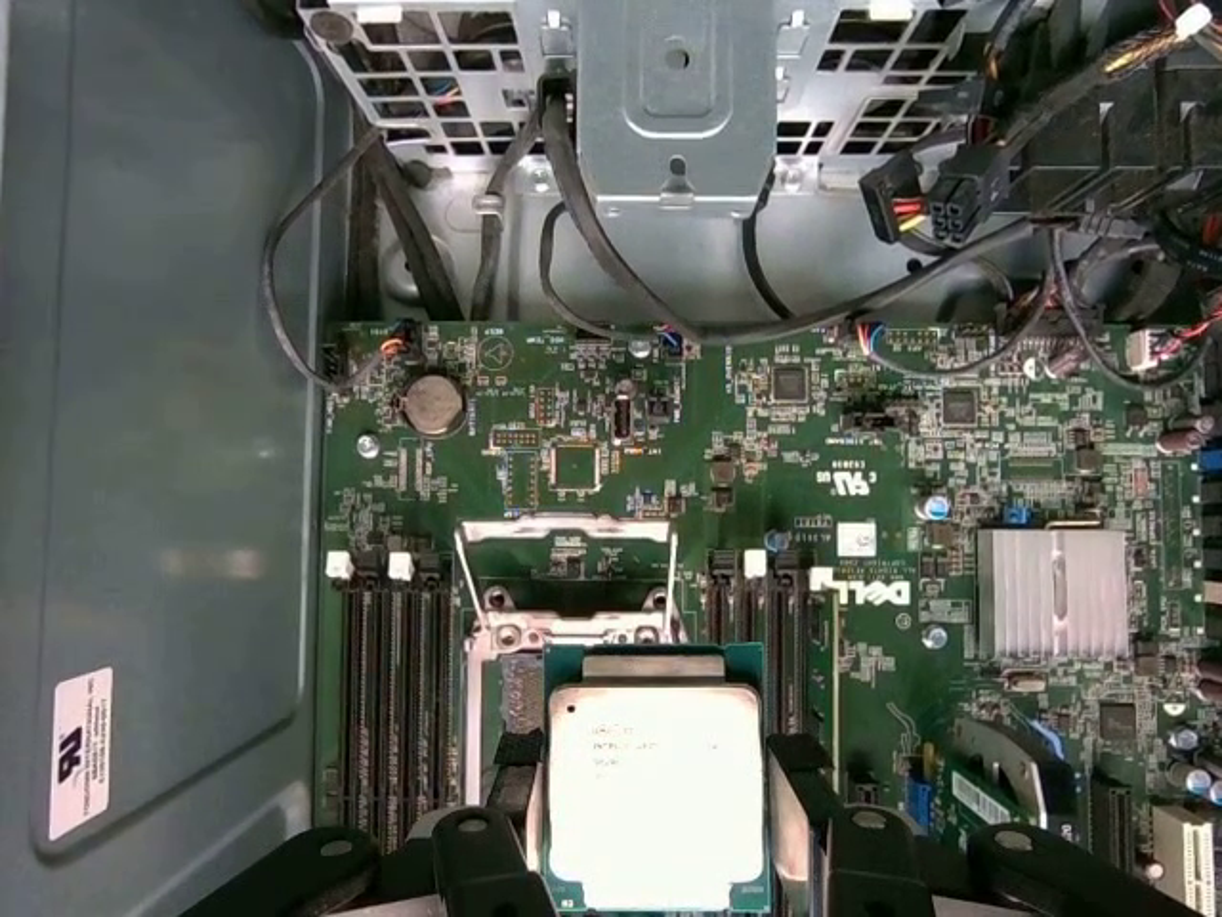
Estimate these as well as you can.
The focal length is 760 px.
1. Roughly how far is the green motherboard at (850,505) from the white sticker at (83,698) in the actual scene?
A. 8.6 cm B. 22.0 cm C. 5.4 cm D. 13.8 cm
B. 22.0 cm
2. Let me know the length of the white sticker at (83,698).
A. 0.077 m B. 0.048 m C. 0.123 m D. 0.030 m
D. 0.030 m
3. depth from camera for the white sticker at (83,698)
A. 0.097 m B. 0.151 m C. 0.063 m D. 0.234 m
B. 0.151 m
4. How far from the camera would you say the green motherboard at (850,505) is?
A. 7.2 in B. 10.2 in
B. 10.2 in
